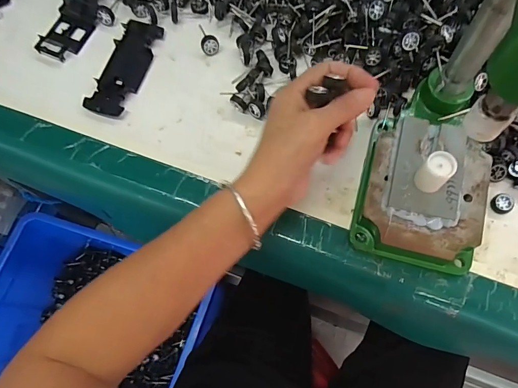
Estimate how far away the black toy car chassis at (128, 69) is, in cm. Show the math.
Edge pixels: (150, 24), (99, 115)
Actual size ≈ 11.6 cm
Apparent size = √((150 − 99)² + (115 − 24)²) = 104 px
Focal length ≈ 360 px
Distance = focal length × actual size / apparent size = 360 × 11.6 / 104 = 40.2 cm
